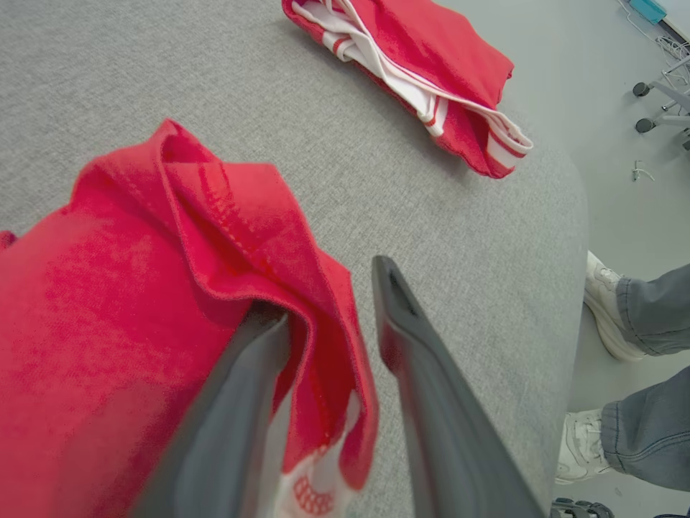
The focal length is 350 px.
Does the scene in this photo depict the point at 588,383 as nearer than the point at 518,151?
No

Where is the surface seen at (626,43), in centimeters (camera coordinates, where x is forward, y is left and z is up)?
(191.5, -158.0, 120.6)

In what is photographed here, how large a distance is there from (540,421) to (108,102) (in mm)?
269

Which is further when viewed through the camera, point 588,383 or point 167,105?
point 588,383

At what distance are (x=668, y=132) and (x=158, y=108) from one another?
7.015 ft

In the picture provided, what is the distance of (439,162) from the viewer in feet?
0.77

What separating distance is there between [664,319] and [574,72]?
1.22m

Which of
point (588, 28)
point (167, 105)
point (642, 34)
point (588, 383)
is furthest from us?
point (642, 34)

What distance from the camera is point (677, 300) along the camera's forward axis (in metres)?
0.65

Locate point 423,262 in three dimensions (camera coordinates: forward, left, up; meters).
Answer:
(0.190, -0.043, -0.001)

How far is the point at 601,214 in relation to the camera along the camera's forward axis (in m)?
1.03

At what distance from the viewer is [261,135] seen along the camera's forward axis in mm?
175

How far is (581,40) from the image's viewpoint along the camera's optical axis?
1.64 metres

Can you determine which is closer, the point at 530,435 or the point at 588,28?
the point at 530,435

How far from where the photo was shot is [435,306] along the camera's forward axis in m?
0.18

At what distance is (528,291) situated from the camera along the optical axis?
0.747 feet

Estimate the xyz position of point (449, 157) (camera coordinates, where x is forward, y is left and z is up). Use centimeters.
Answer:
(24.0, -7.2, 7.0)

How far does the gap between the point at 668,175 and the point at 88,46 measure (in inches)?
72.10

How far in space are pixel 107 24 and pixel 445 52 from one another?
0.20m

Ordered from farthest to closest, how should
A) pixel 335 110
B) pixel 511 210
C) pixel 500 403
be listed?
pixel 511 210
pixel 335 110
pixel 500 403

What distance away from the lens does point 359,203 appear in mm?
184

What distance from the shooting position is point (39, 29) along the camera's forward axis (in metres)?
0.15

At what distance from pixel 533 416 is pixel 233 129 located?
0.22 metres
